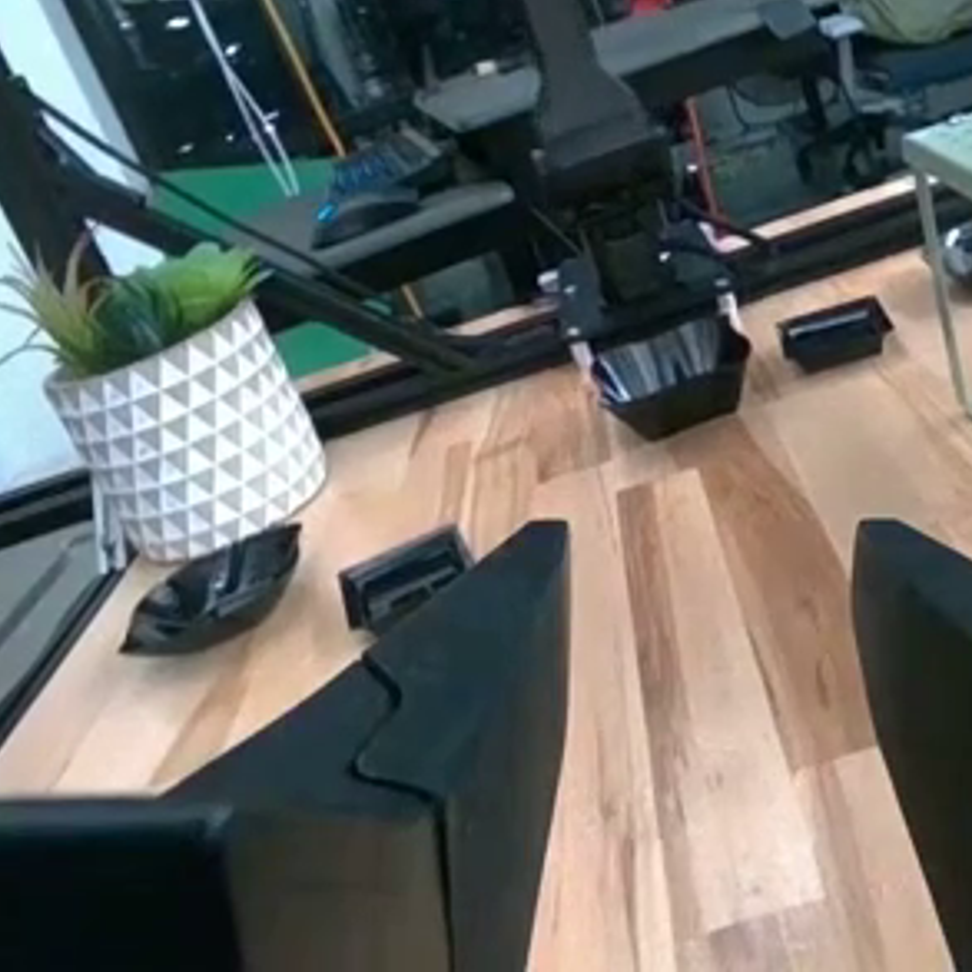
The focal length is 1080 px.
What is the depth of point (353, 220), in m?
1.126
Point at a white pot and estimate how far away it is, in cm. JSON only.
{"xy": [194, 436], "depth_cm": 62.5}
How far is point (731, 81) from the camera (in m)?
1.133
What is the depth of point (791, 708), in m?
0.365
